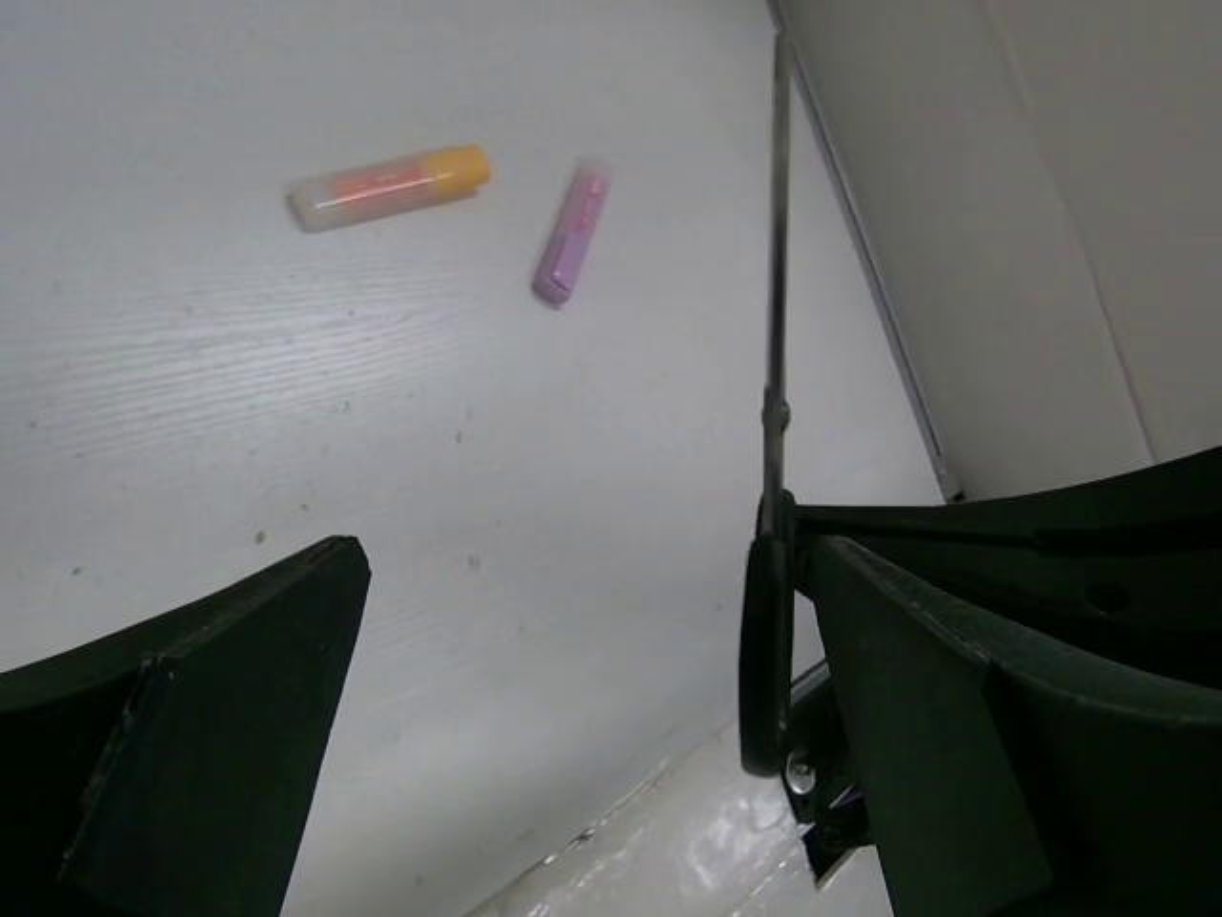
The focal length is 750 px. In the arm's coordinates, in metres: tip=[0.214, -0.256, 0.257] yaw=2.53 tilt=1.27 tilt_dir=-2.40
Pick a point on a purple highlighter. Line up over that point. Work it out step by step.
Purple highlighter: at (569, 234)
Going straight down, the gripper lands at: (293, 638)
Gap right in the picture ≈ 0.131 m
Gap up in the picture ≈ 0.257 m
Picture right, in the arm's axes = (cos(yaw), sin(yaw)) = (cos(2.53), sin(2.53)) = (-0.819, 0.574)
Picture up, in the arm's axes = (-sin(yaw), cos(yaw)) = (-0.574, -0.819)
Move = gap right × picture right + gap up × picture up = 0.131 × (-0.819, 0.574) + 0.257 × (-0.574, -0.819) = (-0.255, -0.135) m
Goal = tip + move = (0.214, -0.256) + (-0.255, -0.135) = (-0.041, -0.391) m
Length of the move = √((-0.255)² + (-0.135)²) = 0.289 m
Lined up already (within 0.02 m)? 0.289 ≥ 0.02, so no
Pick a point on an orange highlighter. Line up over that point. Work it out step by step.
Orange highlighter: at (388, 186)
Going straight down, the gripper lands at: (293, 638)
Gap right in the picture ≈ 0.015 m
Gap up in the picture ≈ 0.240 m
Picture right, in the arm's axes = (cos(yaw), sin(yaw)) = (cos(2.53), sin(2.53)) = (-0.819, 0.574)
Picture up, in the arm's axes = (-sin(yaw), cos(yaw)) = (-0.574, -0.819)
Move = gap right × picture right + gap up × picture up = 0.015 × (-0.819, 0.574) + 0.240 × (-0.574, -0.819) = (-0.150, -0.188) m
Goal = tip + move = (0.214, -0.256) + (-0.150, -0.188) = (0.064, -0.444) m
Length of the move = √((-0.150)² + (-0.188)²) = 0.241 m
Lined up already (within 0.02 m)? 0.241 ≥ 0.02, so no
